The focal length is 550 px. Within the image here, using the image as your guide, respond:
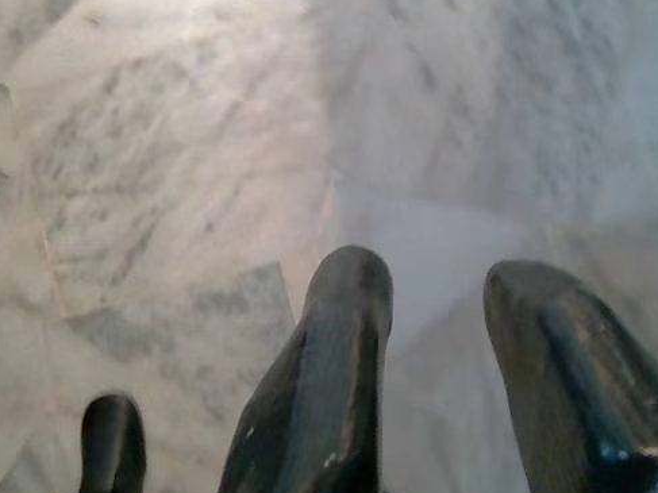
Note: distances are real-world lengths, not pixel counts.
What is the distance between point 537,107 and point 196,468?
62.1 centimetres

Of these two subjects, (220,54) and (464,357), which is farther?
(220,54)

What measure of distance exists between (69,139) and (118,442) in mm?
403

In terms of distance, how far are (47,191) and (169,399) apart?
324mm

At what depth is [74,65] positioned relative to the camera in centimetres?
77.7

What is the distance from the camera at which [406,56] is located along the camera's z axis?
2.359 feet

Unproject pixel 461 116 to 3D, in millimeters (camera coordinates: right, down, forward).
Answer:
(171, -167, 696)

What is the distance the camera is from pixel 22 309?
728 mm

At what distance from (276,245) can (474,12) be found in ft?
1.334

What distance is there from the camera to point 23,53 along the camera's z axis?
792 mm

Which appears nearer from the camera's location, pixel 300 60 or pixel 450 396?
pixel 450 396

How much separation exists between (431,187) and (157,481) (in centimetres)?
49.7

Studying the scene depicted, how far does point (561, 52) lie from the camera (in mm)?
694

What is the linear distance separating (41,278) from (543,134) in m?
0.676

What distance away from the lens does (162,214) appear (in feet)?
2.381

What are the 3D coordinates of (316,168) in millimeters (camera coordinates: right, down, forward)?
(-15, -101, 709)

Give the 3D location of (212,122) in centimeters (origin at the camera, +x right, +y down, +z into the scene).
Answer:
(-15.4, -16.5, 73.7)

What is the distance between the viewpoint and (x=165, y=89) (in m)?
0.753

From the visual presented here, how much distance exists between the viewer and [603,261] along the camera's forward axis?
2.121ft

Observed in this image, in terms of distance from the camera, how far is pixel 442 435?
64.3cm
